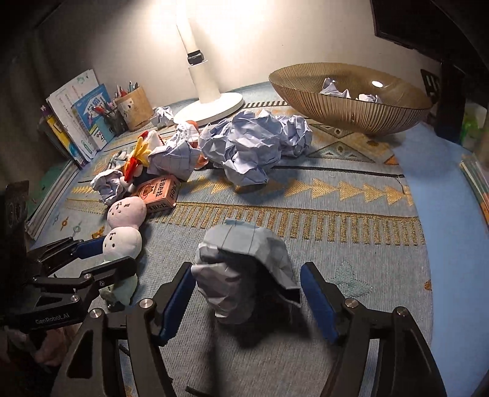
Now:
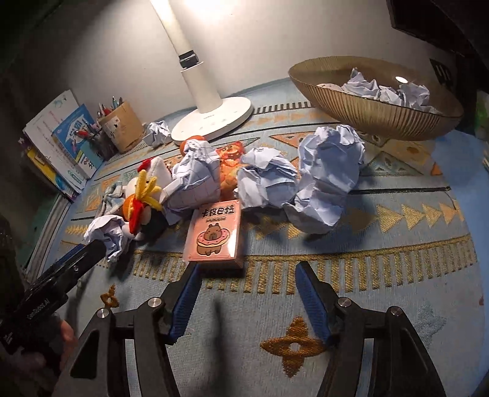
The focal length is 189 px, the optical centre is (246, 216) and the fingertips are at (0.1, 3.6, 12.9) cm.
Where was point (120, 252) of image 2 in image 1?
[115, 197]
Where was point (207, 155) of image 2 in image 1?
[190, 136]
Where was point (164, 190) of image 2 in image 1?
[152, 152]
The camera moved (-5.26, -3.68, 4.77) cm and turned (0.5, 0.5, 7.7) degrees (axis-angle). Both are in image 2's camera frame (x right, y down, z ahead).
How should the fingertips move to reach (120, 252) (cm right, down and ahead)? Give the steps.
In image 1: (115, 197)
Lens distortion: too large to triangulate
Depth ≈ 16.1 cm
Right of the camera ≈ -13.1 cm
Down from the camera ≈ 3.7 cm
Offset = (right, down, depth) - fingertips = (-13.1, 3.7, 16.1) - (0.1, 3.6, 12.9) = (-13.2, 0.1, 3.2) cm
Between the fingers? no
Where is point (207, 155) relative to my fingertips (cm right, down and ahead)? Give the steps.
In image 1: (190, 136)
Lens distortion: too large to triangulate
Depth ≈ 18.4 cm
Right of the camera ≈ -4.1 cm
Down from the camera ≈ -6.3 cm
Offset = (right, down, depth) - fingertips = (-4.1, -6.3, 18.4) - (0.1, 3.6, 12.9) = (-4.2, -9.9, 5.5) cm
Between the fingers? no
